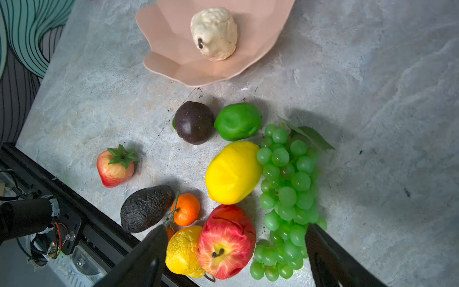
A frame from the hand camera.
camera-relative depth of the salmon-pink fruit bowl at x=176, y=60 versus the lemon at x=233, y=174: farther or closer?
(A) farther
(B) closer
A
Assess: is the lemon too wide for a finger spread of 10 centimeters?
(A) No
(B) Yes
A
If the robot picked up the salmon-pink fruit bowl at x=176, y=60, which way would it have to carry it in the image to reach the lemon, down or up?
(A) up
(B) down
B
